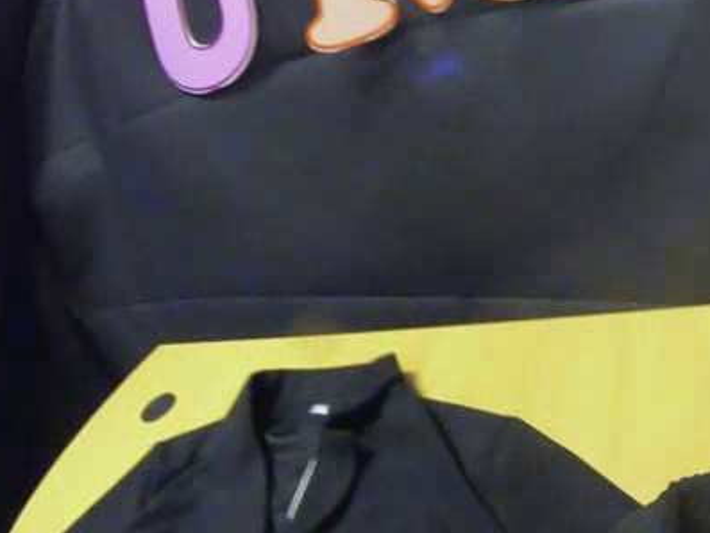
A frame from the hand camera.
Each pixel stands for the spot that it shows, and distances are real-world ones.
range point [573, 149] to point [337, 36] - 32.1 cm.
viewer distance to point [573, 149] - 56.5 cm.
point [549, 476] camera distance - 33.4 cm.
